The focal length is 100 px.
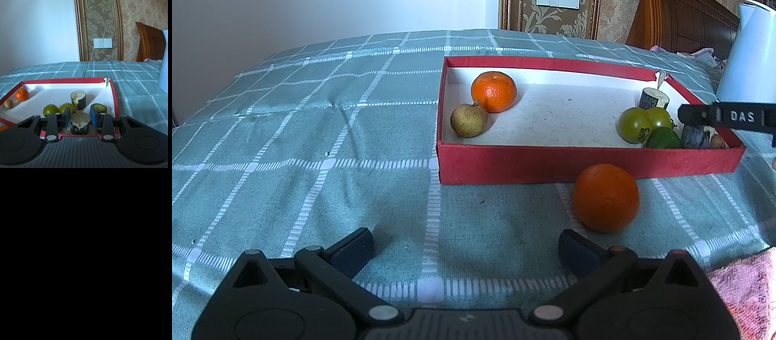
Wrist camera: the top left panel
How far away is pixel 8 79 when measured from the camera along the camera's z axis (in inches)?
18.07

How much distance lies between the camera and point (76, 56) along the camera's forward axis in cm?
88.3

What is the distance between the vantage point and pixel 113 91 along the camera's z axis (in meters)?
0.225

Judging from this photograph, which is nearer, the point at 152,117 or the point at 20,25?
the point at 152,117

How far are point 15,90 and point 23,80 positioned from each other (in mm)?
157

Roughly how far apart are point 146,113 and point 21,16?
3.732 feet

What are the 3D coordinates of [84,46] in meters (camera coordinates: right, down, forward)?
(0.006, -0.318, 0.773)

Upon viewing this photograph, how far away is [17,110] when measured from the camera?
0.218 meters

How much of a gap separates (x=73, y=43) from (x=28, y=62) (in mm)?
490

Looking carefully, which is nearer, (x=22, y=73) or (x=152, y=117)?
(x=152, y=117)

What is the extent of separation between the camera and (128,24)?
789 millimetres

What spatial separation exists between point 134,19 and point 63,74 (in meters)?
0.980

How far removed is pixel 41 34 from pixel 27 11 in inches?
12.47

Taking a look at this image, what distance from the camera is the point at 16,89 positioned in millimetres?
290

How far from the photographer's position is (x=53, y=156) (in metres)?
0.038

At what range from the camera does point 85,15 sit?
0.660m

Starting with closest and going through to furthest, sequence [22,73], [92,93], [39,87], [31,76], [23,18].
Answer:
[92,93], [39,87], [31,76], [22,73], [23,18]

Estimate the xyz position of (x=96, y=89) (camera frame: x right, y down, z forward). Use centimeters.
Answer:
(3.9, 1.6, 29.0)

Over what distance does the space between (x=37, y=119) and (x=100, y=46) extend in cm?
83.3

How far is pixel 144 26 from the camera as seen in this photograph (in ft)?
2.492

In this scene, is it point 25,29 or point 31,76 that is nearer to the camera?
point 31,76

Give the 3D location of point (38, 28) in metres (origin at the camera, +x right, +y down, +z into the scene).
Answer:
(-0.415, -0.523, 0.725)

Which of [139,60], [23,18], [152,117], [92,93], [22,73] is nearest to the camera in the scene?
[152,117]
